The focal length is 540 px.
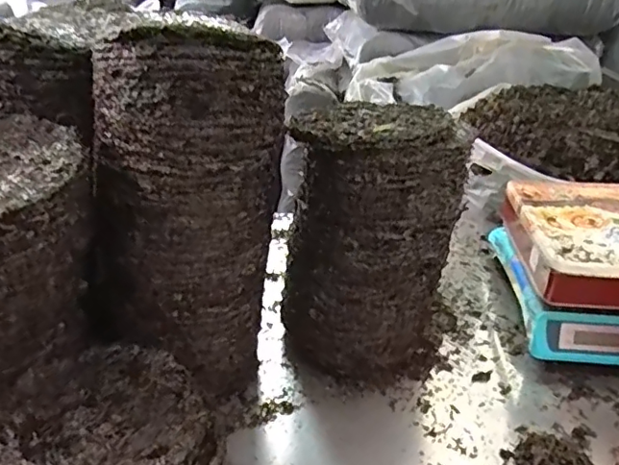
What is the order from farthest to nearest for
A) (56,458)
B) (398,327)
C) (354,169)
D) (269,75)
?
(398,327) > (354,169) > (269,75) > (56,458)

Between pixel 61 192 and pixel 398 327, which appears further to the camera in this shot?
pixel 398 327

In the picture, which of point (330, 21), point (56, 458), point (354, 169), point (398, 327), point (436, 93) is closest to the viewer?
point (56, 458)

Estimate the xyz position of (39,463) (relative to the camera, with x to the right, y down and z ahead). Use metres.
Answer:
(-0.223, 0.191, 0.448)

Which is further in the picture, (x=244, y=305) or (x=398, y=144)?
(x=244, y=305)

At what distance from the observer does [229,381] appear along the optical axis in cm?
68.4

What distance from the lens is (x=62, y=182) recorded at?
0.47 meters

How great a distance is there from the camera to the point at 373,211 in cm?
61.5

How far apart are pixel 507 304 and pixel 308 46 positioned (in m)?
1.64

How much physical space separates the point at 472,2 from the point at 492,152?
0.69 metres

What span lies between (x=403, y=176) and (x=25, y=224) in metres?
0.38

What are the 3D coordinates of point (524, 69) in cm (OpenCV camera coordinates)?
(56.0, -42.5, 141.3)

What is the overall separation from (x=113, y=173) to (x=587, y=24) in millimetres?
1499

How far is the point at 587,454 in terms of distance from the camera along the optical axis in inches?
23.97

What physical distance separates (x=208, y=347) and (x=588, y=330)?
48.7cm

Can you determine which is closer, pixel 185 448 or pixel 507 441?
pixel 185 448

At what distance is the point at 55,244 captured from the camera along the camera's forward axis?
0.49m

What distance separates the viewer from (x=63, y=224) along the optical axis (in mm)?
487

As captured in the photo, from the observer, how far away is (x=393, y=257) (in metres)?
0.64

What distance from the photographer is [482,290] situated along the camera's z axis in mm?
903

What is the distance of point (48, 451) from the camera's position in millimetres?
461

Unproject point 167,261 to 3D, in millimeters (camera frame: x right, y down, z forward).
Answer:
(-151, 31, 577)

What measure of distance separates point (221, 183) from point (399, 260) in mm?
231
